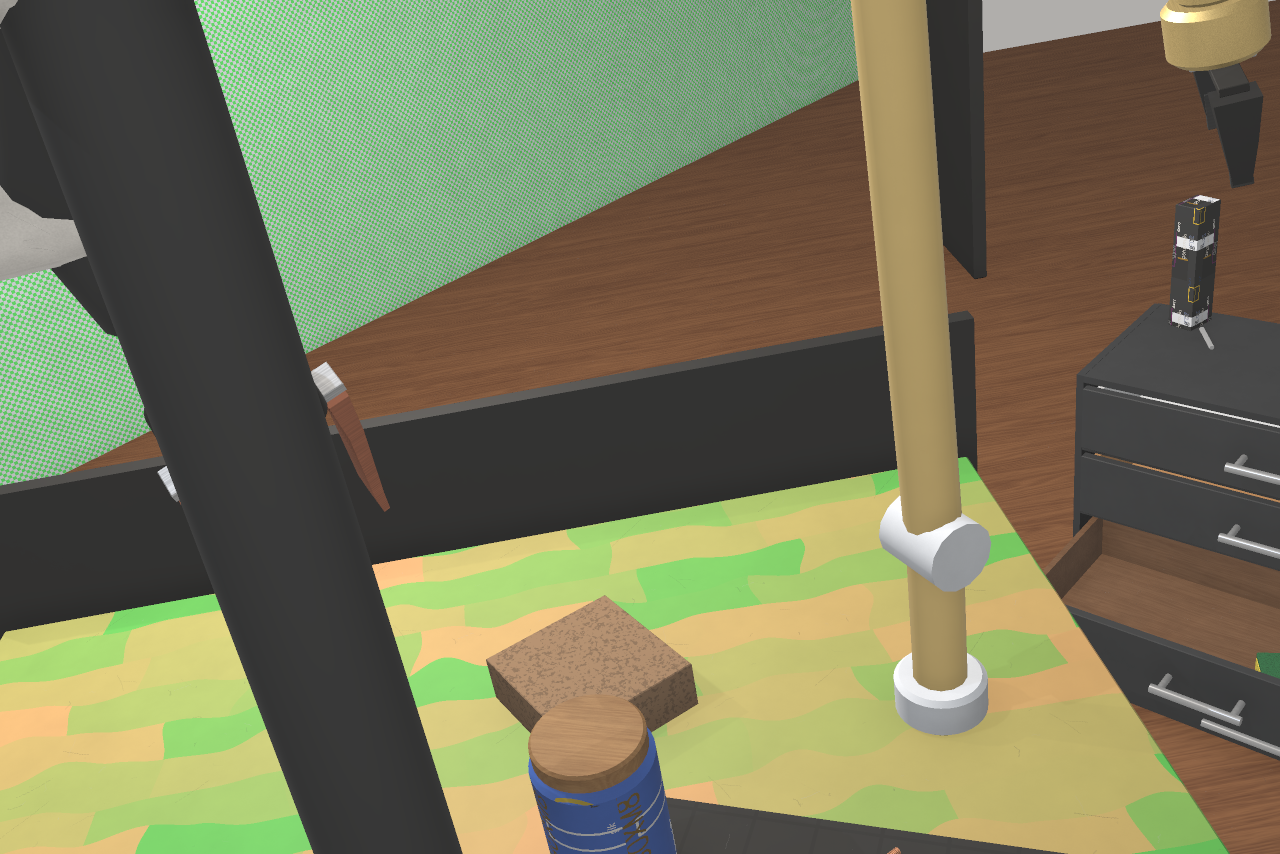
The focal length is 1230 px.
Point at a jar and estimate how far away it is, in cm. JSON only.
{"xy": [599, 779], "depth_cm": 76.4}
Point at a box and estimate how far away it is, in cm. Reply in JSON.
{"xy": [593, 665], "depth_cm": 101.1}
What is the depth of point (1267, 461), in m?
1.46
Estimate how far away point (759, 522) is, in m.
1.23
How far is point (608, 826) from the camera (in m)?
0.78
